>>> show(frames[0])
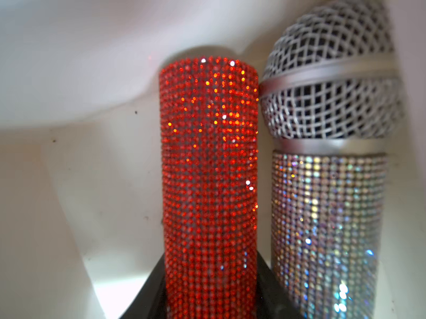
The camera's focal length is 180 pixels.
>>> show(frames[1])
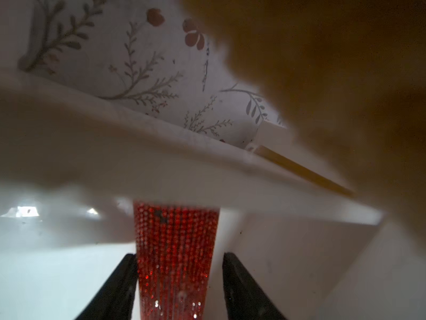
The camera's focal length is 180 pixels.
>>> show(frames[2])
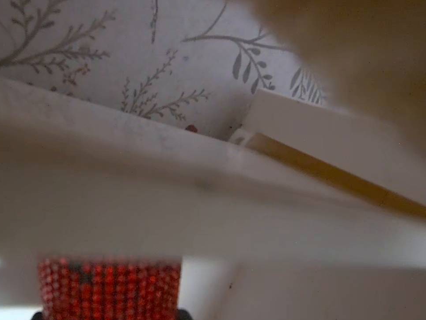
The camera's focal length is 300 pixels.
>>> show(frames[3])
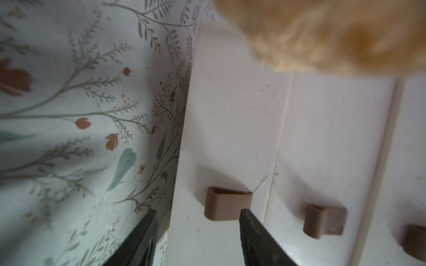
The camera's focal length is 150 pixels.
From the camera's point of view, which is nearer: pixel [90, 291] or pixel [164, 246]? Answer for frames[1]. pixel [164, 246]
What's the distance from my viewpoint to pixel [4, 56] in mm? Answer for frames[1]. roughly 54 millimetres
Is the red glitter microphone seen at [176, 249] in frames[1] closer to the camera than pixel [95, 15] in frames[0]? no
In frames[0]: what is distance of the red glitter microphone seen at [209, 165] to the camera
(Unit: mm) roughly 60 millimetres
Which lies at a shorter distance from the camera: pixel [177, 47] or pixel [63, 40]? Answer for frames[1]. pixel [63, 40]
